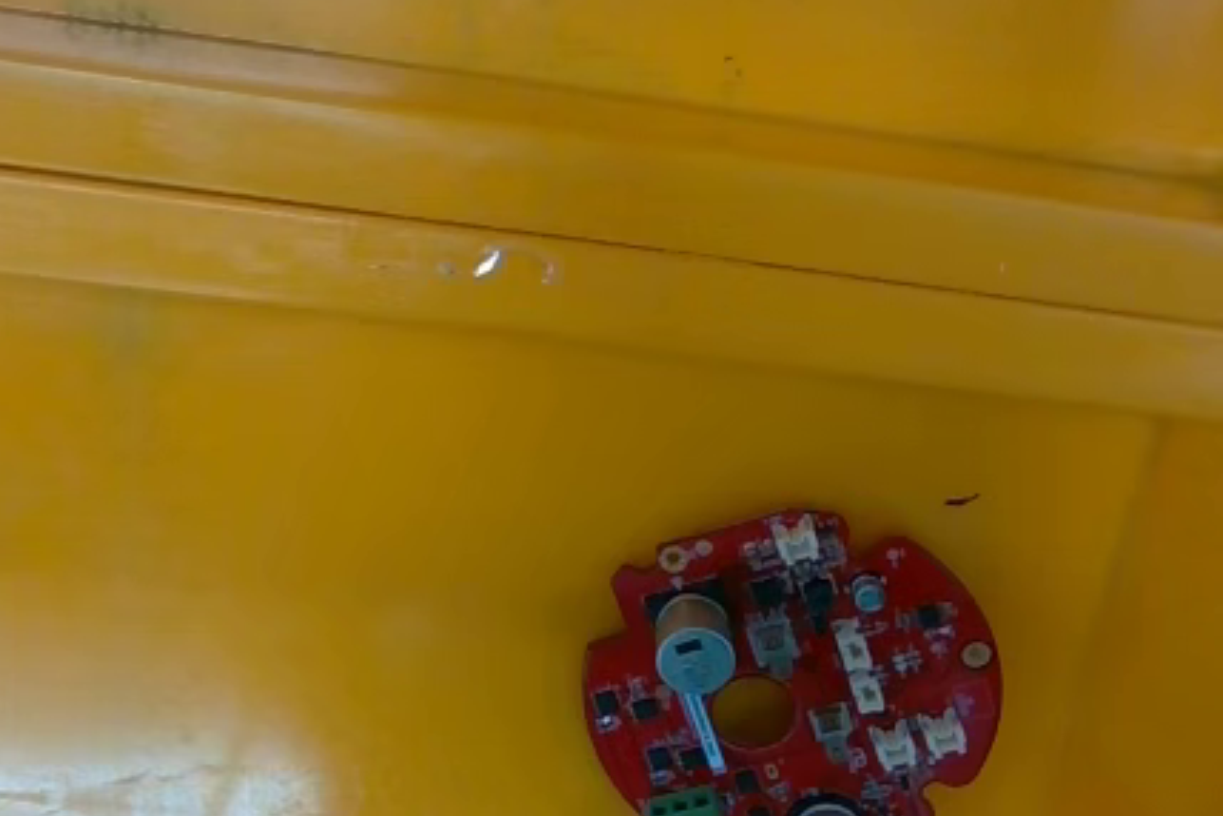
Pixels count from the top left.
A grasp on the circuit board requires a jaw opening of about 0.09 meters.
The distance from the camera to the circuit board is 0.24 meters.
